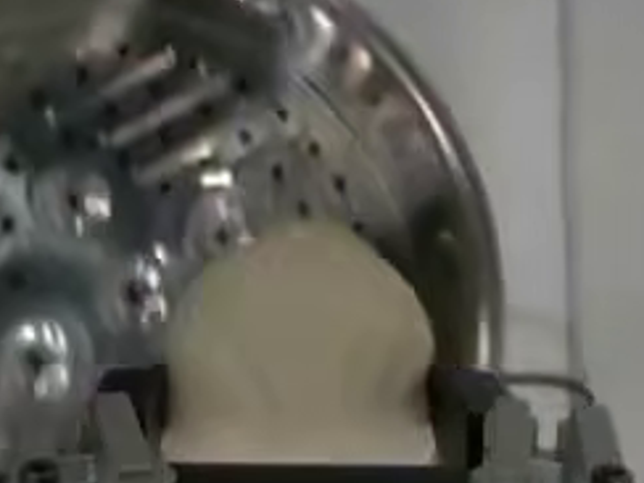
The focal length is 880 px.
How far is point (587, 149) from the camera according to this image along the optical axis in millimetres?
678

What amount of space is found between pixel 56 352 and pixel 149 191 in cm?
8.6

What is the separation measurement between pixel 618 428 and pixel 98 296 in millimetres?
372

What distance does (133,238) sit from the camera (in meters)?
0.40

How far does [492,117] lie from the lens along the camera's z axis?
0.67m

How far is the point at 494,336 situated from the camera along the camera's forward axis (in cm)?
37.2

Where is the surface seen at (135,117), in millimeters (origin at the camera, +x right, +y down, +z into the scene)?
(-91, -60, 418)

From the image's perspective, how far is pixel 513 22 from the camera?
0.70 meters

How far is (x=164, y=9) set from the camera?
1.389ft

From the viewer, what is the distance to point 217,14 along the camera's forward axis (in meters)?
0.42

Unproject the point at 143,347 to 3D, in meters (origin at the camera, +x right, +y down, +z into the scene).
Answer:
(-0.081, 0.047, 0.396)

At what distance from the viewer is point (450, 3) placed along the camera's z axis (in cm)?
68.3

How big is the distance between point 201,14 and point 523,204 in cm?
32.6

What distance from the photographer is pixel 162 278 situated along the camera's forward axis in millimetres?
405

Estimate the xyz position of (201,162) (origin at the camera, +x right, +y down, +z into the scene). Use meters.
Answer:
(-0.059, -0.039, 0.425)

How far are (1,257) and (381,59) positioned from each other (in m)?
0.19

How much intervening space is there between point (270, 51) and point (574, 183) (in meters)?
0.33

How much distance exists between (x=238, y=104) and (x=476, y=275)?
0.491 feet
